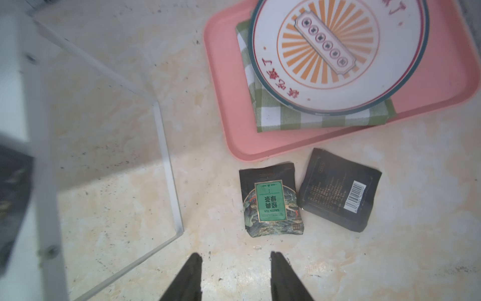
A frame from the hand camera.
What planar nudge makes the fingers point straight at the pink tray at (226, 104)? Tell me briefly. About 17 mm to the left and 46 mm up.
From the wrist camera view, how far is the black barcode tea bag at (338, 190) from the fingertips? Tell me briefly. About 174 mm from the black barcode tea bag at (338, 190).
The green tea bag at (270, 200), relative to the gripper: left side or right side? Tell me briefly. Hmm, right.
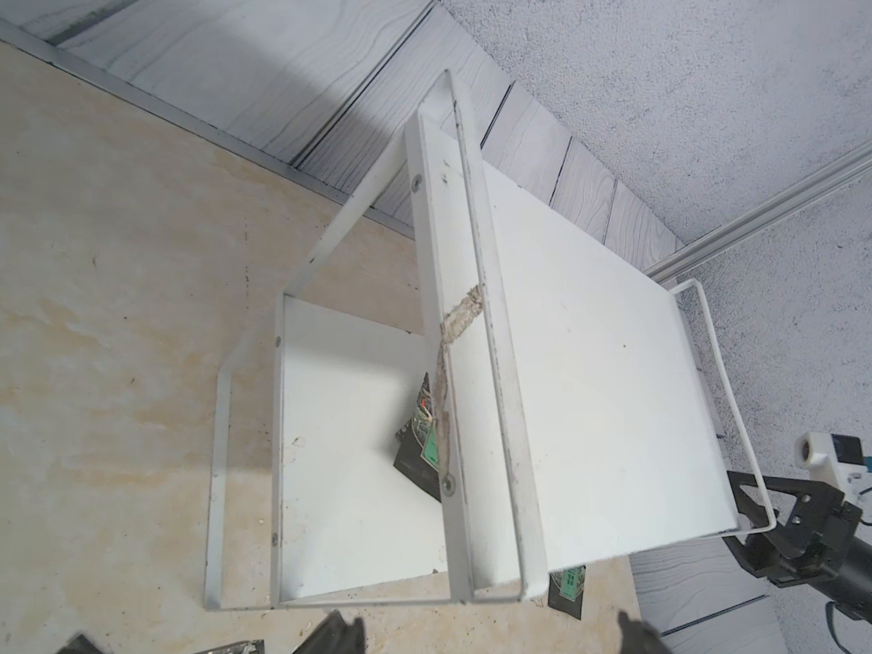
What planar nudge makes the fingers point straight at the brownish scrap at (460, 315)? Tell me briefly. About 6 mm to the left and 33 mm up.
